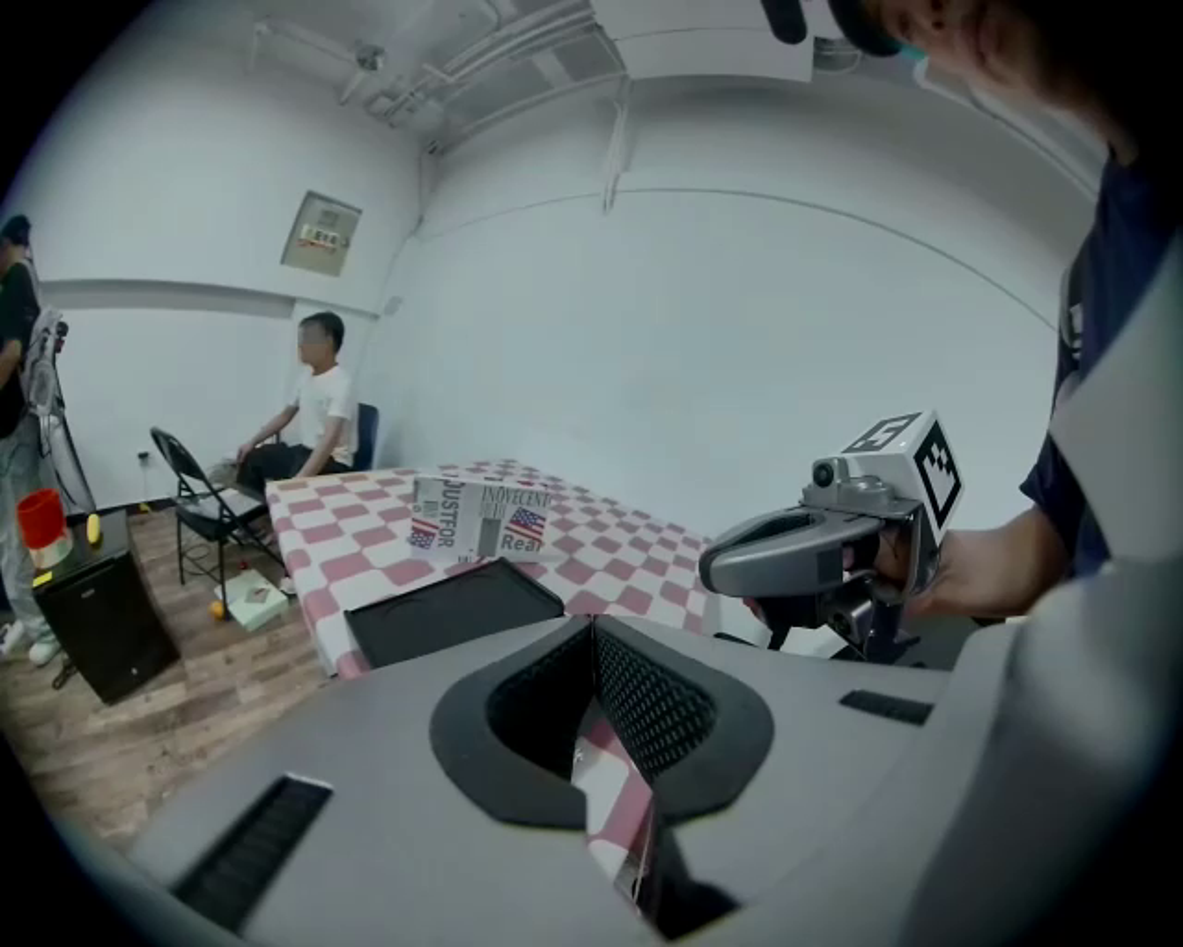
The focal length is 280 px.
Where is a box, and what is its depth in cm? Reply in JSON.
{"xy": [477, 518], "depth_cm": 49.2}
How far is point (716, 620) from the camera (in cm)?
95.9
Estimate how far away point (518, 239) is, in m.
1.238
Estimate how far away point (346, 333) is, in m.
1.623
